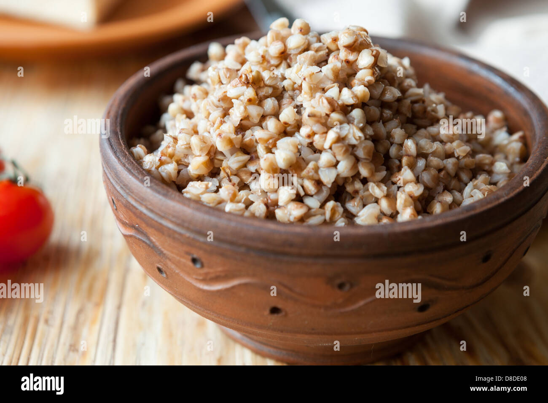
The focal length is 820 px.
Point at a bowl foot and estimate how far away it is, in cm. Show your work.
Location: (323, 350)
Edge pixels: (221, 328), (411, 345)
Size in pixels = sqrt((411 - 221)^2 + (345 - 328)^2) = 191 px
Real size: about 5.7 cm
Depth = focal length * real size / size in pixels = 820 * 5.7 / 191 = 24.5 cm
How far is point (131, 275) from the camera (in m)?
0.287
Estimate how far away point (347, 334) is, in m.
0.215
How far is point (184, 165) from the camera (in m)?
0.233
